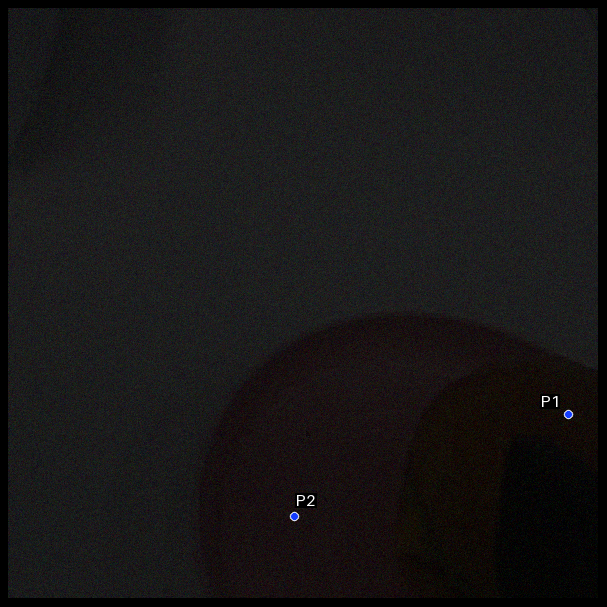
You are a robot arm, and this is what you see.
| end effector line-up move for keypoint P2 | right 23mm, down 158mm |
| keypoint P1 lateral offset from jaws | right 110mm |
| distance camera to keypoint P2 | 369mm |
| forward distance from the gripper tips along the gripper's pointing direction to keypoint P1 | 159mm |
